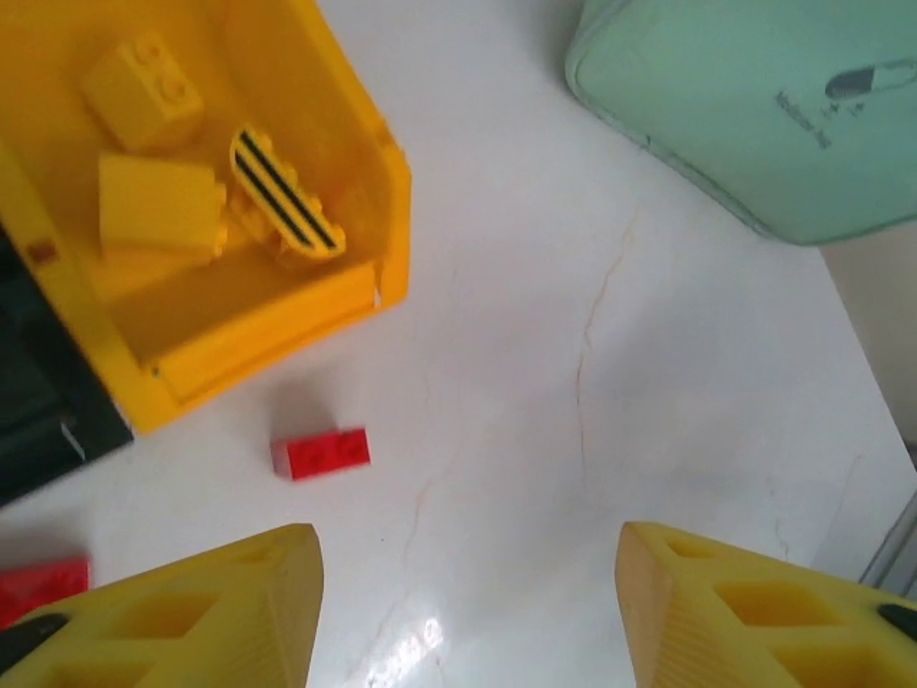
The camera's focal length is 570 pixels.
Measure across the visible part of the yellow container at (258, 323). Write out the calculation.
Actual size ≈ 12.2 cm
Edge pixels: (15, 247), (354, 72)
Size in the image = √((354 - 15)² + (247 - 72)²) = 382 px
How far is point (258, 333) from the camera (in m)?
0.209
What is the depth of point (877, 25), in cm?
26.8
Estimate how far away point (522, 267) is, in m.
0.323
